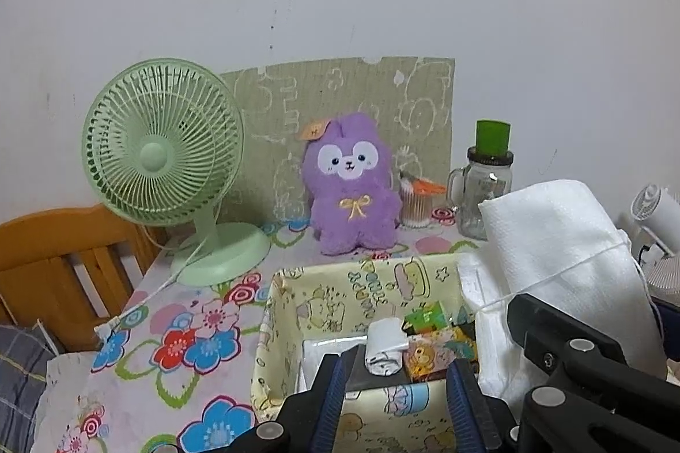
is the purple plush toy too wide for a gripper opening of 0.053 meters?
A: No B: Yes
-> B
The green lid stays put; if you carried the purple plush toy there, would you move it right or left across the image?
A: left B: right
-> B
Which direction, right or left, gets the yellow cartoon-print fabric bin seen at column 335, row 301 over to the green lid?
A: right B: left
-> A
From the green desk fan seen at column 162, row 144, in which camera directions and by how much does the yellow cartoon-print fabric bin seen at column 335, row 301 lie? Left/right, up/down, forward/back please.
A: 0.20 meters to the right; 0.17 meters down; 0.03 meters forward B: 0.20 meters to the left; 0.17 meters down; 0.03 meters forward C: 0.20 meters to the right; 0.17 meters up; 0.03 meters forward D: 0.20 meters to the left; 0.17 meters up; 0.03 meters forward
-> A
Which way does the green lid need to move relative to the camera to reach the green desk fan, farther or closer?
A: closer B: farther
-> A
